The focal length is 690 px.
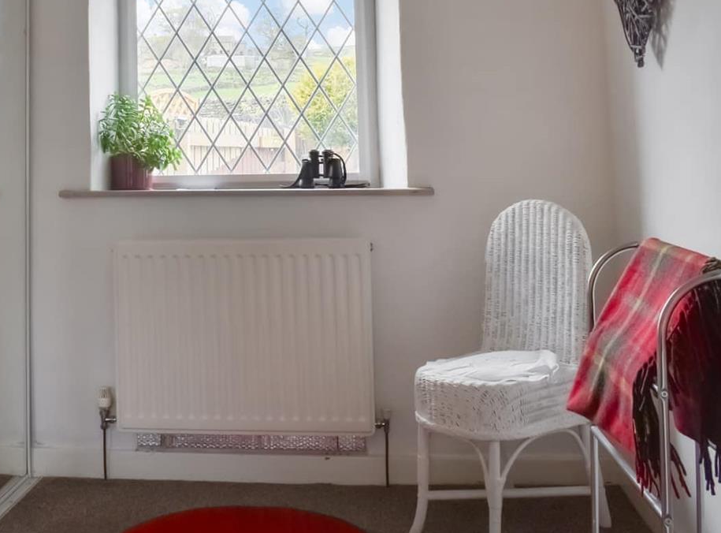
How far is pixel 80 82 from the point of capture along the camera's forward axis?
221 cm

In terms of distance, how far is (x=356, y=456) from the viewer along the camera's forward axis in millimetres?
2178

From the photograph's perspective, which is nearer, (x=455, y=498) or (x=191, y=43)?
(x=455, y=498)

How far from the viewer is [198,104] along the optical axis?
8.09 ft

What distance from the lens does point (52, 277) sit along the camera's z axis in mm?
2233

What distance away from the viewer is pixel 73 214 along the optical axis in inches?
87.3

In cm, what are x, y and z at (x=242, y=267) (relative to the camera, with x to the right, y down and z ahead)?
(-36, 0, 210)

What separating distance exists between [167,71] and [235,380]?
115 centimetres

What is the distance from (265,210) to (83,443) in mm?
974

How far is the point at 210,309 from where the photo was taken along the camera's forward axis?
212 cm

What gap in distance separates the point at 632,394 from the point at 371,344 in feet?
3.47

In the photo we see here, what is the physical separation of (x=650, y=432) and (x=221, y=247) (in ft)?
4.53

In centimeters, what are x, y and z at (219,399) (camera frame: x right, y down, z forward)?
(-44, 41, 213)

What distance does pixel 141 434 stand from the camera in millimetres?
2247

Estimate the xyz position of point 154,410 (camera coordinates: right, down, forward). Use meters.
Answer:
(-0.64, 0.45, 2.15)

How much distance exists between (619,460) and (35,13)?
7.04ft

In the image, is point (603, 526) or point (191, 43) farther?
point (191, 43)

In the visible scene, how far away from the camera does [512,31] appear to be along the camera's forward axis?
6.88ft

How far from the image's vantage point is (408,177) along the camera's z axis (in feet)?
6.99

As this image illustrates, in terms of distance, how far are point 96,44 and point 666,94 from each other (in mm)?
1745
